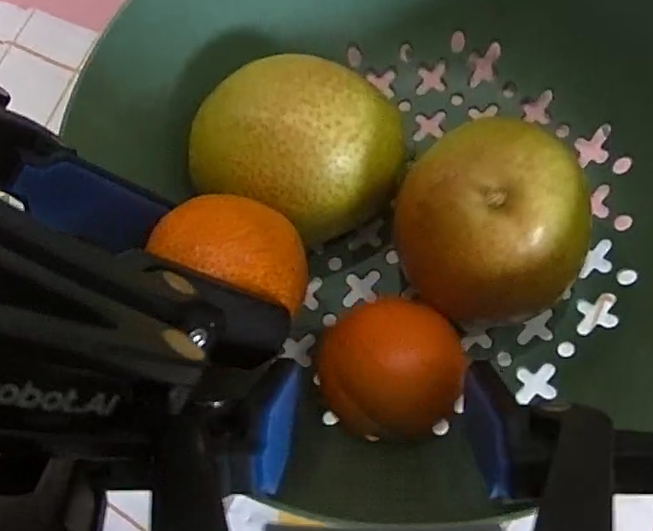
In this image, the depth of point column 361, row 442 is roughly 15.0 centimetres.
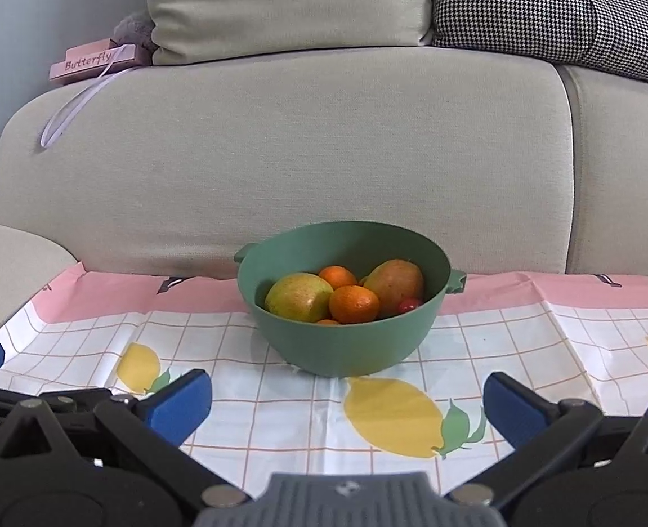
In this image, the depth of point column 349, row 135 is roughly 50.6 centimetres.
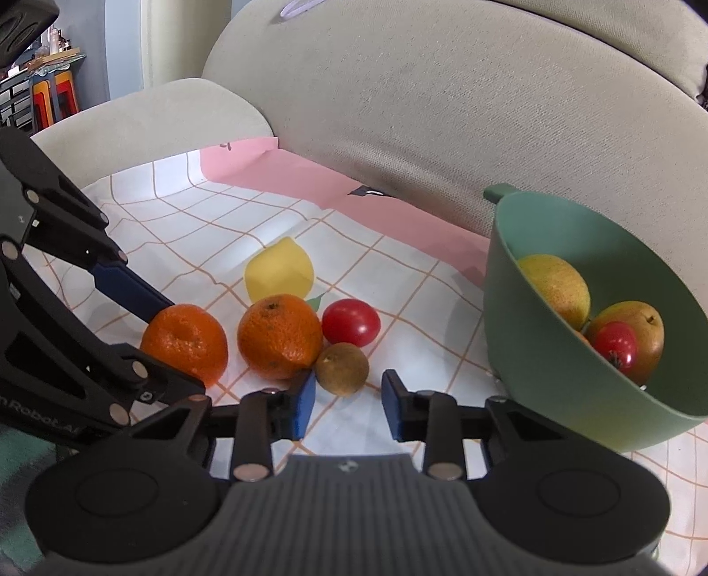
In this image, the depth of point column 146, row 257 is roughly 20.6 centimetres.
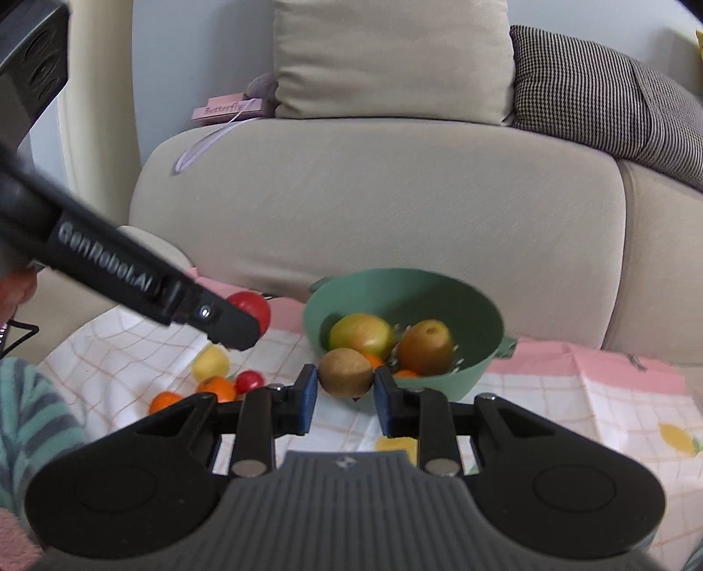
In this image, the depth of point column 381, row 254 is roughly 46.2 centimetres.
